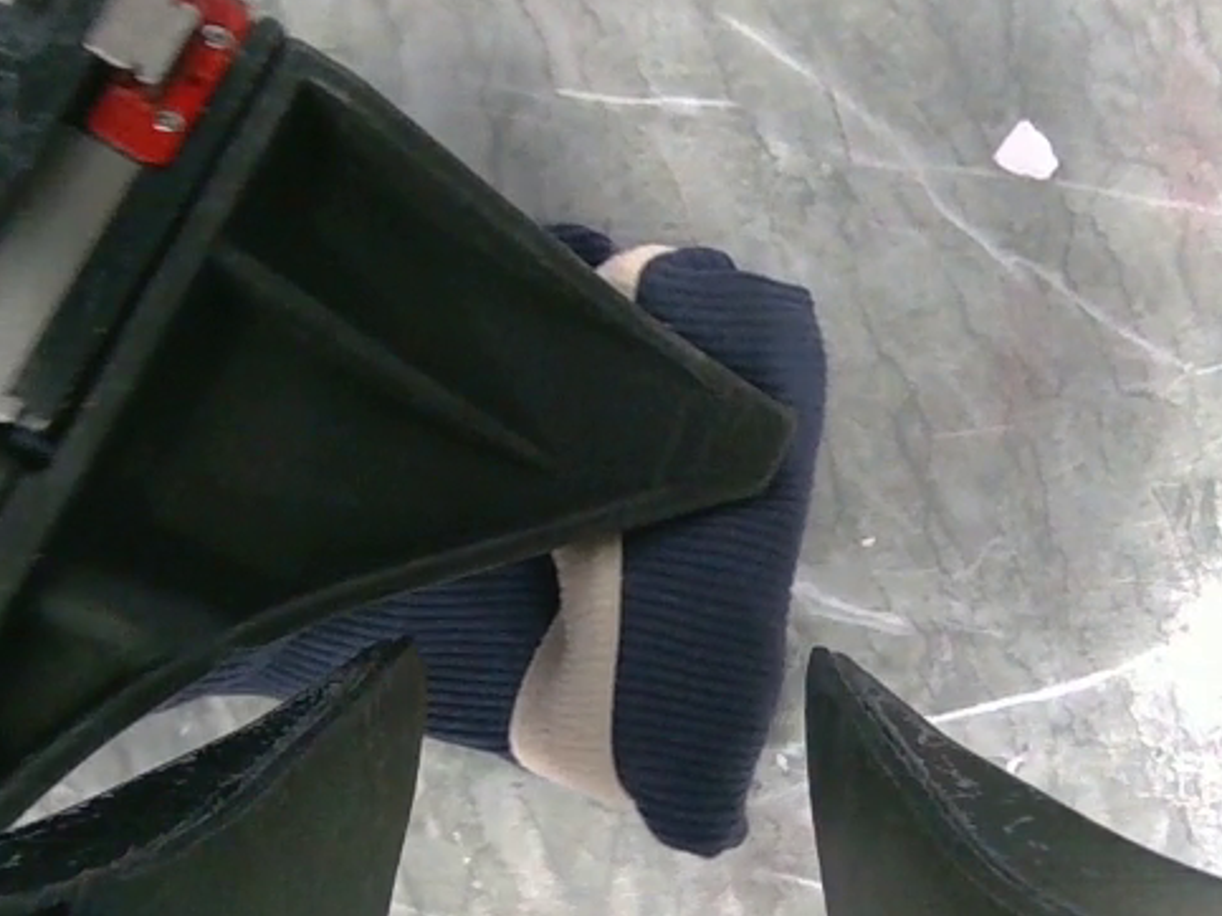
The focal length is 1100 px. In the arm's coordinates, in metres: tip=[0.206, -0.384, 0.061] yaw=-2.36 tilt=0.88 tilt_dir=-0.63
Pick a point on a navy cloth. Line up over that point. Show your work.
Navy cloth: at (709, 563)
Going straight down, the gripper lands at: (627, 663)
Error right in the picture ≈ 0.012 m
Error up in the picture ≈ 0.015 m
Picture right, in the arm's axes = (cos(yaw), sin(yaw)) = (cos(-2.36), sin(-2.36)) = (-0.710, -0.704)
Picture up, in the arm's axes = (-sin(yaw), cos(yaw)) = (0.704, -0.710)
Move = error right × picture right + error up × picture up = 0.012 × (-0.710, -0.704) + 0.015 × (0.704, -0.710) = (0.002, -0.019) m
New position = tip + move = (0.206, -0.384) + (0.002, -0.019) = (0.208, -0.403) m
Distance to move = √(0.002² + (-0.019)²) = 0.019 m
Lined up before the move (within 0.02 m)? 0.019 < 0.02, so yes
